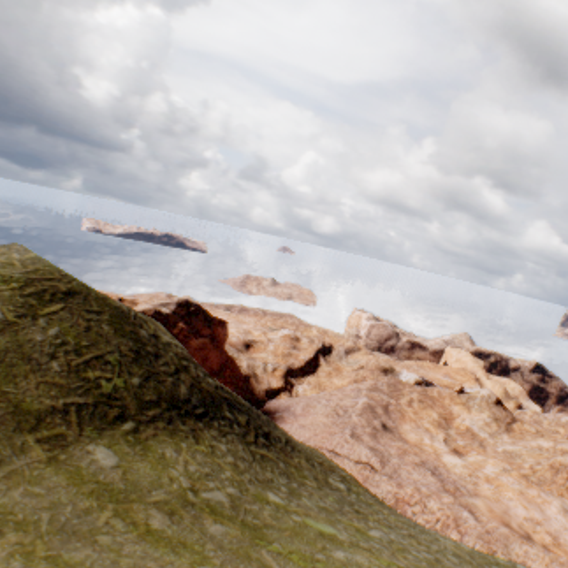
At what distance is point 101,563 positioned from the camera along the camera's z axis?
15293 millimetres

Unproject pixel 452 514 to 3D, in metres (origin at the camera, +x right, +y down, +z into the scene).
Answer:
(9.49, 12.78, 30.68)

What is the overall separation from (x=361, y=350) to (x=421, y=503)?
1710 inches

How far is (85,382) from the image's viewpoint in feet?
74.9

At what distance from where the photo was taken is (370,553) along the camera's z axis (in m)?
20.4

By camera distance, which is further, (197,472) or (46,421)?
(197,472)

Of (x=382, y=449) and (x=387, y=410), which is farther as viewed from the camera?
(x=387, y=410)

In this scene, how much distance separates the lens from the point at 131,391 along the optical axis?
23982mm

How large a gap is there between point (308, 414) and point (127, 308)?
26.0 meters

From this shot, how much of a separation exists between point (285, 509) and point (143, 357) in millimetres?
8975

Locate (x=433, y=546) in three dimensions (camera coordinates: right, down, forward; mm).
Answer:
(7041, 12094, 25799)

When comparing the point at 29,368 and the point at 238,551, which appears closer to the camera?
the point at 238,551

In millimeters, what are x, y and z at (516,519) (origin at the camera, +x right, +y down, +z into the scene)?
(14330, 14492, 33361)

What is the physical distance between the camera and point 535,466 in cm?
4326

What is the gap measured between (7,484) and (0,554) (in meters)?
2.99

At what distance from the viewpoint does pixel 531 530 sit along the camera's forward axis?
32.7 m

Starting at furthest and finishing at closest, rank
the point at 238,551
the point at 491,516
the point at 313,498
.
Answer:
1. the point at 491,516
2. the point at 313,498
3. the point at 238,551

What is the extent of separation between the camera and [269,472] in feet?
85.3

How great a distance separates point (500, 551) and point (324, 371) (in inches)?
1549

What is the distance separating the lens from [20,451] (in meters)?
18.9

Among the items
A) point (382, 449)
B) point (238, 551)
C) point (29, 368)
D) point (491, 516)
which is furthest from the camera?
point (382, 449)

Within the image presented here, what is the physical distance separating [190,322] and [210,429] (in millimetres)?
20777

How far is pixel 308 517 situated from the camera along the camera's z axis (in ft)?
73.6
